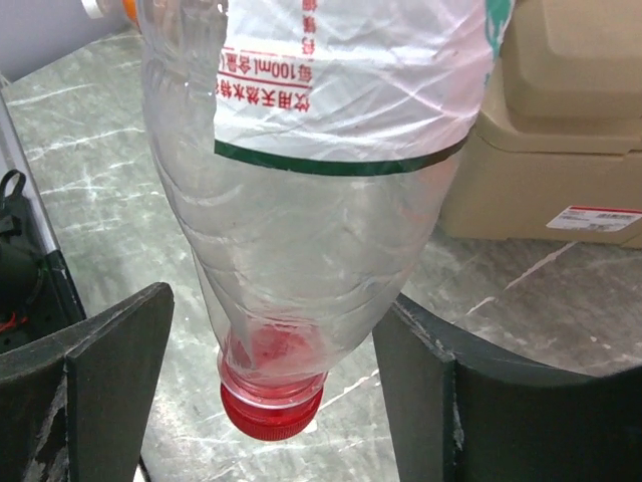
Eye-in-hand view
Question: Can you tell how far the point at (526,264) is from the camera in cm? Round it.
Answer: 39

Question: Can you tell how far the point at (108,438) is from the camera in cm? Round it.
Answer: 9

Question: Can you tell how far the point at (498,112) is from the camera in cm? Round it.
Answer: 23

Question: Can you tell how far the point at (56,249) is from the camera in cm? Round it.
Answer: 41

Question: Can you tell how far the point at (559,159) is from the camera in cm? Round it.
Answer: 24

Question: Can you tell how far the point at (39,168) is from the camera in cm? Round it.
Answer: 45

